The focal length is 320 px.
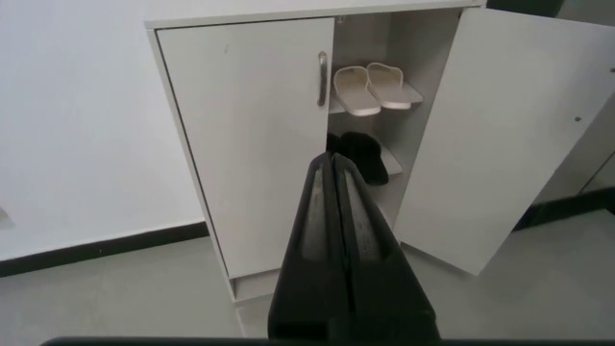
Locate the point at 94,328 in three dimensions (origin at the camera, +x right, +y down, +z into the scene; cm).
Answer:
(-63.9, 46.0, 94.2)

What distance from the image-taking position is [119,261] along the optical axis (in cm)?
109.3

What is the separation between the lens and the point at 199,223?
1120mm

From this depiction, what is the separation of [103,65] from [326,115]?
54.9 centimetres

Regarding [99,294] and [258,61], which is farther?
[99,294]

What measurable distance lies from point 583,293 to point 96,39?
1.655 metres

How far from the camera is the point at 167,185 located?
0.996 metres

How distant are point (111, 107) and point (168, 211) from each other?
0.402 meters

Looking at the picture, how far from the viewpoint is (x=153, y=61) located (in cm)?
75.0

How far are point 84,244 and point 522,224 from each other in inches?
64.31

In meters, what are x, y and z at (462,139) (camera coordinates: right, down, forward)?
(0.356, -0.084, 0.700)

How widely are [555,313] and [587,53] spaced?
3.016ft

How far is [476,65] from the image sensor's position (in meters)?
0.604

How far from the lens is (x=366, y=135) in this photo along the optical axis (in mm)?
953

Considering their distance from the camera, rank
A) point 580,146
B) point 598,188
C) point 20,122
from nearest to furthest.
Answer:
point 20,122 < point 580,146 < point 598,188

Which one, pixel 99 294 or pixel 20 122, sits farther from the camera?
pixel 99 294

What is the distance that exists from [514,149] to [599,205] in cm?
109.2

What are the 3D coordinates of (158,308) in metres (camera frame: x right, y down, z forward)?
(-0.467, 0.418, 0.990)

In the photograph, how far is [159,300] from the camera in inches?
39.63

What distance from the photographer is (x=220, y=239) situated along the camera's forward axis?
761mm

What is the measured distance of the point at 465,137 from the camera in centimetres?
69.3

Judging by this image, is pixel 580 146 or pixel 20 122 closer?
pixel 20 122

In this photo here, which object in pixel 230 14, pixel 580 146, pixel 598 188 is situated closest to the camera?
pixel 230 14
